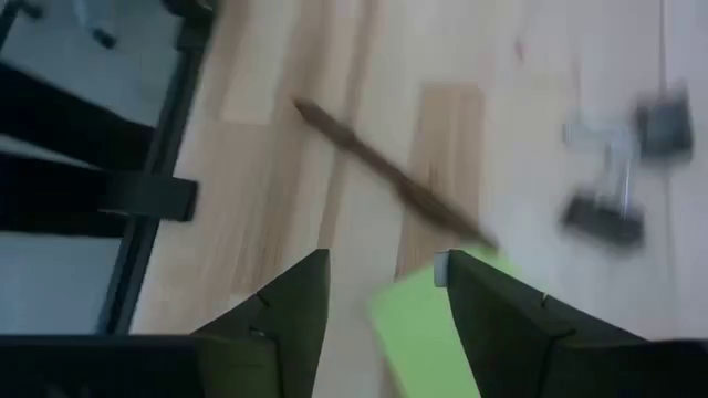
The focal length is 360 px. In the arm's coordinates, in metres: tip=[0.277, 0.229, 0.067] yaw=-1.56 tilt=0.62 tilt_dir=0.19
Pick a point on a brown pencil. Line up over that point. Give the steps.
Brown pencil: pixel (419, 199)
Where the gripper would land: (395, 273)
Error right in the picture ~ 0.014 m
Error up in the picture ~ 0.039 m
Picture right, in the arm's axes = (cos(yaw), sin(yaw)) = (cos(-1.56), sin(-1.56)) = (0.011, -1.000)
Picture up, in the arm's axes = (-sin(yaw), cos(yaw)) = (1.000, 0.011)
Move = error right * picture right + error up * picture up = 0.014 * (0.011, -1.000) + 0.039 * (1.000, 0.011) = (0.039, -0.014) m
Target = tip + move = (0.277, 0.229) + (0.039, -0.014) = (0.316, 0.215) m
Length of the move = sqrt(0.039**2 + (-0.014)**2) = 0.041 m
Lined up before the move (within 0.02 m)? 0.041 >= 0.02, so no
